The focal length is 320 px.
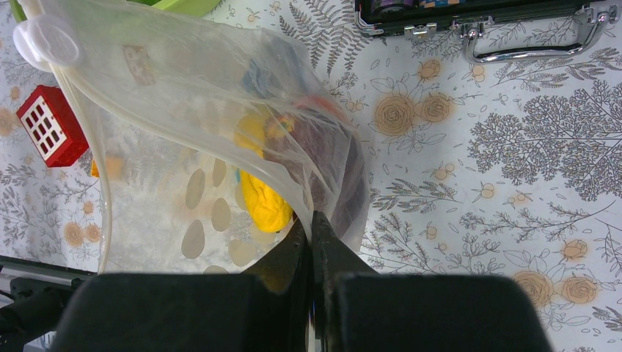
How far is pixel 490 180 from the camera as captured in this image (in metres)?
0.312

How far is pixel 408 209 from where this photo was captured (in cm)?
33.7

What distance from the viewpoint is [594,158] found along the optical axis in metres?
0.285

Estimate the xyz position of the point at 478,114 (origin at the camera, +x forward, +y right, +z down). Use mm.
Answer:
(309, 161, -64)

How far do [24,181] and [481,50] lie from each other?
0.671m

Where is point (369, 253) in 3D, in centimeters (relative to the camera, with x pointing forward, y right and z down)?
(35.4, 6.2, 8.2)

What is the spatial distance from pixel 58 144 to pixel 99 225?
4.95 inches

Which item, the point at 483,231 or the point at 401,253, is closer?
the point at 483,231

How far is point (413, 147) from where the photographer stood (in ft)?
1.082

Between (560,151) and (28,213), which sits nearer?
(560,151)

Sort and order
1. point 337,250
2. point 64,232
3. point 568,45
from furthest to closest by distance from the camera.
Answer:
point 64,232, point 568,45, point 337,250

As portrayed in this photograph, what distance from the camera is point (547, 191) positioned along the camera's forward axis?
29.8 centimetres

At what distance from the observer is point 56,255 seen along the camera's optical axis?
0.500 m

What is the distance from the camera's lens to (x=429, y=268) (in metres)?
0.337

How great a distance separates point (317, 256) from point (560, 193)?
1.005 ft

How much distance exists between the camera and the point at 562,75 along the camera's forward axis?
0.940 feet

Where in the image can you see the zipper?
[106, 220]

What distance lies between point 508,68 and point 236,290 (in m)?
0.348
